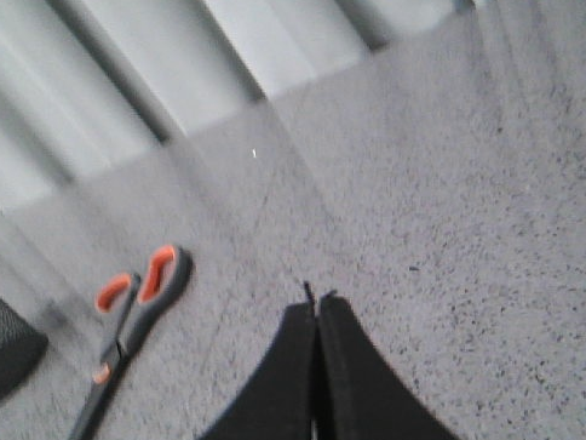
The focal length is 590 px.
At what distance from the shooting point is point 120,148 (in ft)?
2.471

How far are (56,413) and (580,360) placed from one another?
0.298 metres

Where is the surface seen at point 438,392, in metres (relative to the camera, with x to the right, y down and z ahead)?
(0.058, 0.068, 0.238)

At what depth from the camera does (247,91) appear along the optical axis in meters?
0.701

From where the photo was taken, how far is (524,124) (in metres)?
0.353

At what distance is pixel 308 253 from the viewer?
36.7 centimetres

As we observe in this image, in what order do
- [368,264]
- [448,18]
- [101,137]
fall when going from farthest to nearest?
[101,137] → [448,18] → [368,264]

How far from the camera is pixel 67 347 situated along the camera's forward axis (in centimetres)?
43.1

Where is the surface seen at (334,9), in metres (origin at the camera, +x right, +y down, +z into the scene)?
(0.045, -0.225, 0.621)

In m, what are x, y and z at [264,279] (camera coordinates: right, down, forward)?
(-0.017, 0.036, 0.370)

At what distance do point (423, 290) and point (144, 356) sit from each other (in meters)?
0.180

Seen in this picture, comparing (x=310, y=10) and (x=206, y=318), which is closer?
(x=206, y=318)

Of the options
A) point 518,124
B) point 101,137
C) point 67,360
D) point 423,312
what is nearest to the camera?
point 423,312

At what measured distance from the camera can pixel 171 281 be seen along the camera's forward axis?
0.409 meters

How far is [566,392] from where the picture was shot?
0.689 feet

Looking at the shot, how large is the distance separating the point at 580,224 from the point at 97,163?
66.9 centimetres

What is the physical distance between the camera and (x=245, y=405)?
8.0 cm

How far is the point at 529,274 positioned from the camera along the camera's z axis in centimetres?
25.9

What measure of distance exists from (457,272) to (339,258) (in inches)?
3.12

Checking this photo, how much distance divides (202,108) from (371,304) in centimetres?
47.0

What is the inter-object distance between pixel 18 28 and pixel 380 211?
1.695 feet

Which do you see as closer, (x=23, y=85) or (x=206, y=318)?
(x=206, y=318)

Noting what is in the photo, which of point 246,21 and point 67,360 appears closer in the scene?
point 67,360
